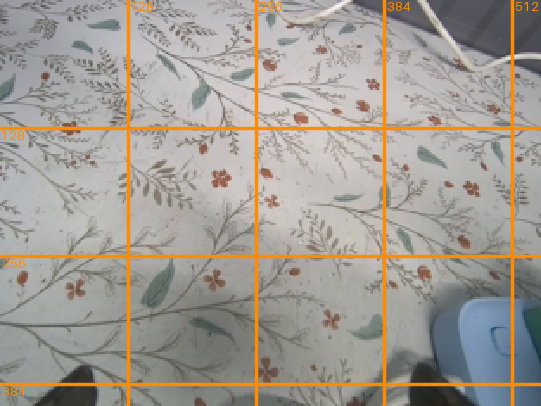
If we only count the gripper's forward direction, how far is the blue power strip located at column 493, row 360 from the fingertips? 0.067 meters along the approach axis.
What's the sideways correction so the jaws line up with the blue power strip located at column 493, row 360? That's 0.147 meters to the right.
